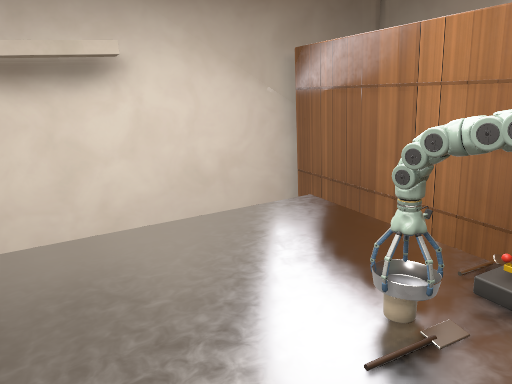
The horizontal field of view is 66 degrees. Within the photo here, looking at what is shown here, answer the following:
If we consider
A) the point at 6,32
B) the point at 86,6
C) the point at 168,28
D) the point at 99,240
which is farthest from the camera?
the point at 168,28

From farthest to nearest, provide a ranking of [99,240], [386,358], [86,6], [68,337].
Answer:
[86,6] → [99,240] → [68,337] → [386,358]

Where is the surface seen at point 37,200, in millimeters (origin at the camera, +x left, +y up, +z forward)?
(1421, -55, 2581)

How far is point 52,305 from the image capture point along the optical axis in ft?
4.139

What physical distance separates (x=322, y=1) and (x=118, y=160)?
204.5cm

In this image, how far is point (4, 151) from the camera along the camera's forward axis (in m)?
2.443

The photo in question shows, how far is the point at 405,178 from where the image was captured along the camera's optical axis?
983 millimetres

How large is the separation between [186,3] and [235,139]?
1017mm

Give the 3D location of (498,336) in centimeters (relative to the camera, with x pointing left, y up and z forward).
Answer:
(-61.1, -36.4, 100.0)

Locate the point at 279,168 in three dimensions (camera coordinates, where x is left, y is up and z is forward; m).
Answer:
(-0.199, 0.199, 3.355)

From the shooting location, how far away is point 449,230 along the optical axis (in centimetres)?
198.7

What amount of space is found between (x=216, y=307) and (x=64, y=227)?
6.237 feet

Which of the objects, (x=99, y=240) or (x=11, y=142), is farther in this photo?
(x=11, y=142)

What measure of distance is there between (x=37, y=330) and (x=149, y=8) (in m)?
2.217

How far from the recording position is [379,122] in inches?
90.52

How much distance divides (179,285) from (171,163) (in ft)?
5.595

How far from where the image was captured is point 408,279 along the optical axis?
113.6 cm

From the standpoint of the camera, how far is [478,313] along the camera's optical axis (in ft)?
3.612

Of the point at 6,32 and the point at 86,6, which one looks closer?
the point at 6,32

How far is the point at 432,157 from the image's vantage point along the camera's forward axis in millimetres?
930

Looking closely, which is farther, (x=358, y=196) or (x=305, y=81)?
(x=305, y=81)

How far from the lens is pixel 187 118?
2.913 metres

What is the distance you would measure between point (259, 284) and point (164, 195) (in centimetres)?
179.2
